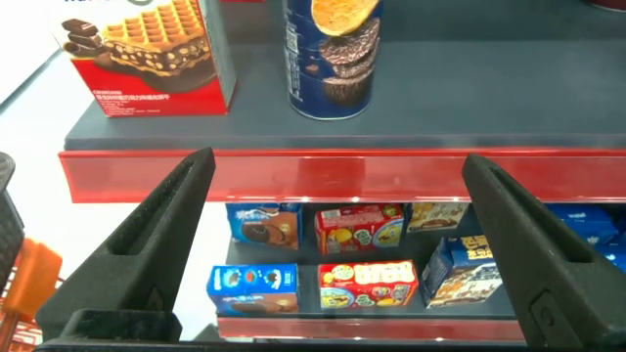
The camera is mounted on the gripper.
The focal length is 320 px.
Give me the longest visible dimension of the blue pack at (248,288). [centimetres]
Approximately 13.1 cm.
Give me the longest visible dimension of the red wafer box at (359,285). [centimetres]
Approximately 14.3 cm.
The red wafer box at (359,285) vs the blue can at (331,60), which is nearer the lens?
The blue can is nearer the lens.
